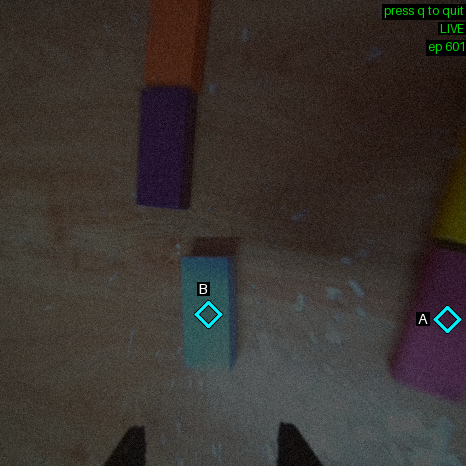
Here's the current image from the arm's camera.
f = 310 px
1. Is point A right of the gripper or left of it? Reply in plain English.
Looks like right.
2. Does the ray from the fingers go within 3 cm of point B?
Yes.
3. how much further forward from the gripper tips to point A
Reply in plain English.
4.9 cm forward.
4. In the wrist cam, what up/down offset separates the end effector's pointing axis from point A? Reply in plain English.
0.9 cm up in the tool frame.
